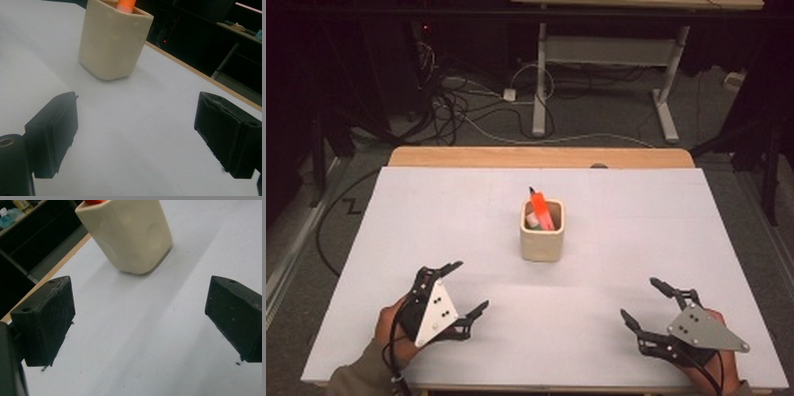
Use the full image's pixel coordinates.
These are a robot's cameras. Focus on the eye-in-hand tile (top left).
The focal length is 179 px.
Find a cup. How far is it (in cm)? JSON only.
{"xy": [113, 40], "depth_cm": 24.2}
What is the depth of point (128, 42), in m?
0.26
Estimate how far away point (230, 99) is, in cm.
38.8
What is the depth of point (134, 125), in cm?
22.8
